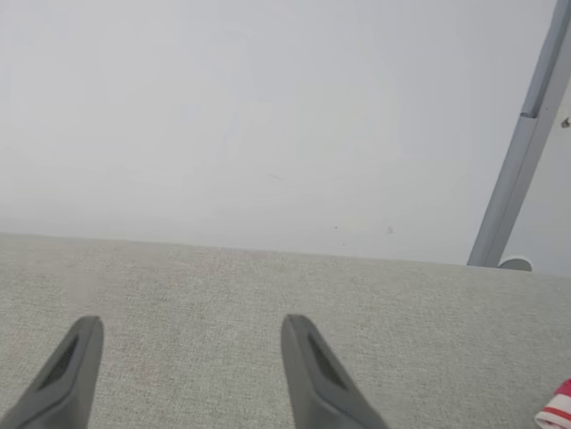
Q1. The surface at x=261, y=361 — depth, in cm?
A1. 27.7 centimetres

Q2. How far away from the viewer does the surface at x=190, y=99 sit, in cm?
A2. 52.5 centimetres

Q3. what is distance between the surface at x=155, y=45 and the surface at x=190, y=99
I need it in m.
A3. 0.071 metres

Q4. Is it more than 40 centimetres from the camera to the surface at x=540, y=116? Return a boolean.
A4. True

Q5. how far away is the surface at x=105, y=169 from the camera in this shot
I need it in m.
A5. 0.552 metres

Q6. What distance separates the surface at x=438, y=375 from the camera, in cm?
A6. 29.0 centimetres

